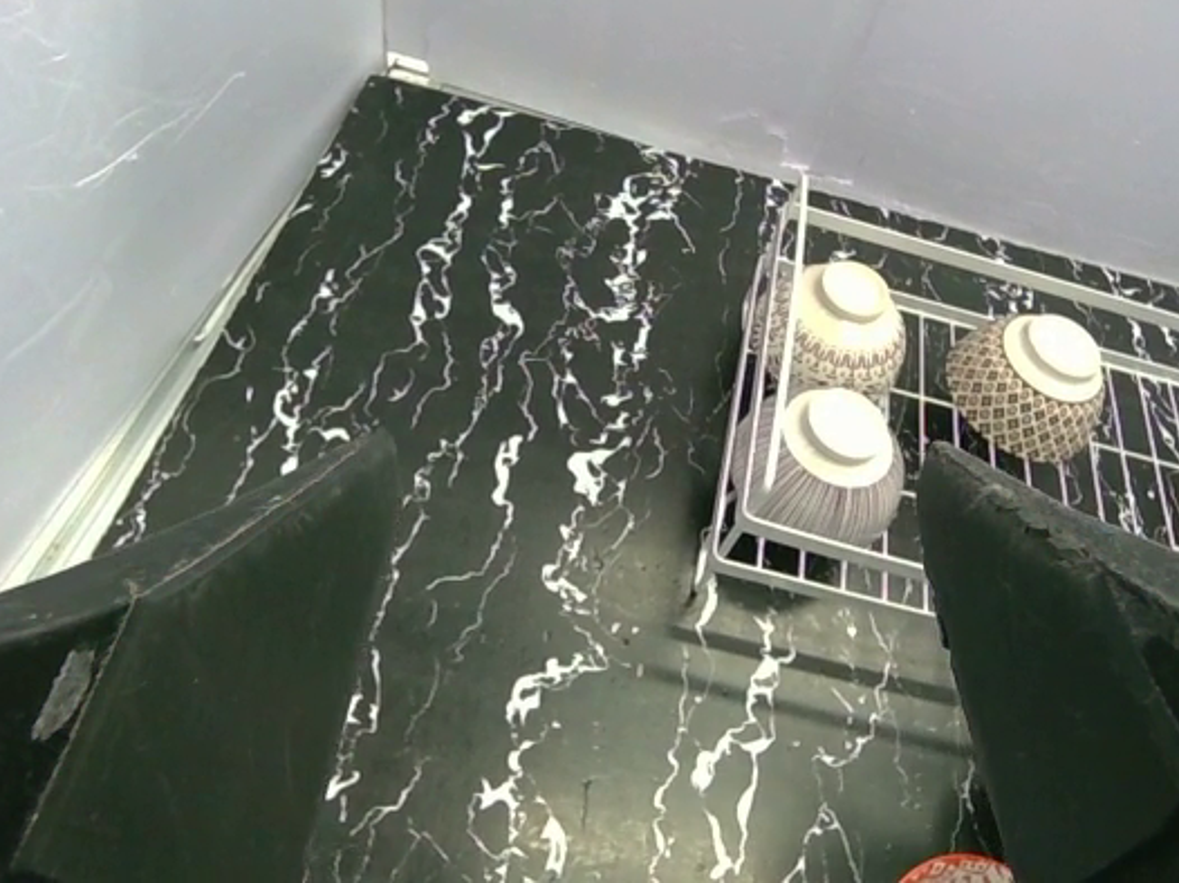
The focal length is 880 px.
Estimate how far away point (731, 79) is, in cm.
76.4
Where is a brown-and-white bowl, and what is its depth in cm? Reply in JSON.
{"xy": [1027, 379], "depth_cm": 58.6}
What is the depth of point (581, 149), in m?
0.772
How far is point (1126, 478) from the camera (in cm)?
67.8
